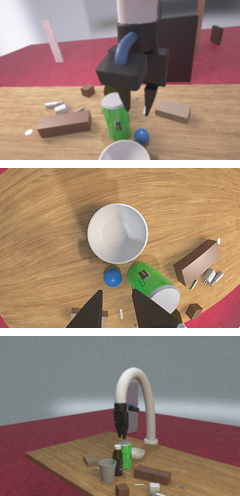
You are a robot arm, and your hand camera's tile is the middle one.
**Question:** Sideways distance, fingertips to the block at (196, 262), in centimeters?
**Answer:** Roughly 20.4 centimeters right.

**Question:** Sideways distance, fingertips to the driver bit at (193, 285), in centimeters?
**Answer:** Roughly 24.6 centimeters right.

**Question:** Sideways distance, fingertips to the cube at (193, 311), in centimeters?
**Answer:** Roughly 26.4 centimeters right.

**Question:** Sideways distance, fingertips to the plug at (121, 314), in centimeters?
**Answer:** Roughly 2.3 centimeters right.

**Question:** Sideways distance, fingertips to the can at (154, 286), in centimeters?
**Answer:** Roughly 5.4 centimeters right.

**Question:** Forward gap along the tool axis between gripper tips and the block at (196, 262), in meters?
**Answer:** It's 0.094 meters.

